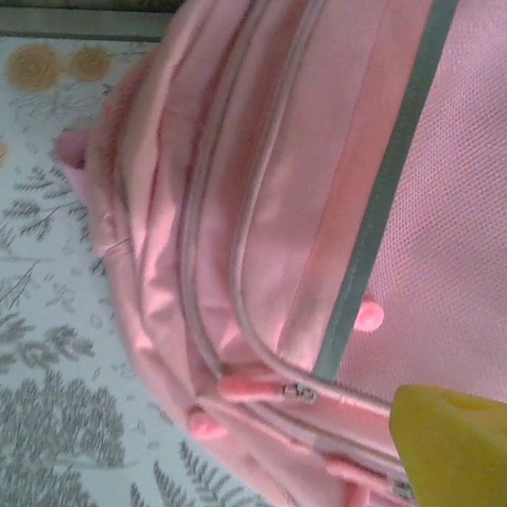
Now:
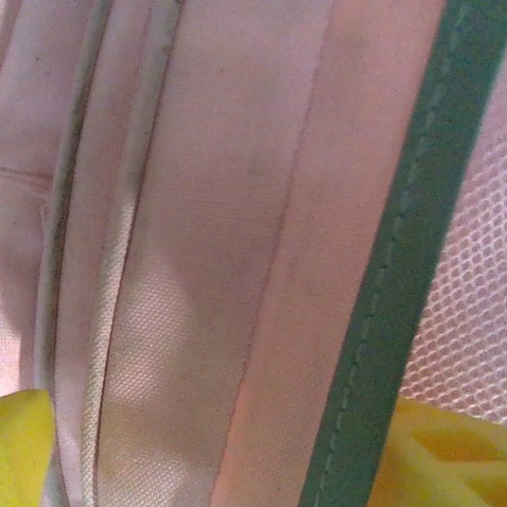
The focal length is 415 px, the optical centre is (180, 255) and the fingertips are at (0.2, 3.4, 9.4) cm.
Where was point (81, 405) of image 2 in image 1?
[236, 218]
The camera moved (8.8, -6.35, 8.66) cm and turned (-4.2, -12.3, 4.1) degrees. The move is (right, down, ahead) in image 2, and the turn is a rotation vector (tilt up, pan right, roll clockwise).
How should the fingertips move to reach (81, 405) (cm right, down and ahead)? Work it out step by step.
In image 1: (236, 218)
Lens distortion: small
With the camera's turn undone = (236, 218) rotated by (4.2, 12.3, -4.1) degrees = (328, 177)
Disparity in x = 328 - 81 = 247 px
Pixels from centre = 328 - 180 = 148 px
Depth = (focal length · move right - pixels from centre · move ahead) / disparity = (415 · 8.8 - 148 · 8.66) / 247 = (3652 - 1281.68) / 247 = 2370.32 / 247 = 9.6 cm
Right of the camera = (x - centre x) · depth / focal length = (81 - 180) · 9.6 / 415 = -2.3 cm
Down from the camera = (y - centre y) · depth / focal length = (405 - 255) · 9.6 / 415 = 3.5 cm
Offset = (right, down, depth) - fingertips = (-2.3, 3.5, 9.6) - (0.2, 3.4, 9.4) = (-2.5, 0.1, 0.2) cm
Would the fingertips close on that exact spot? maybe
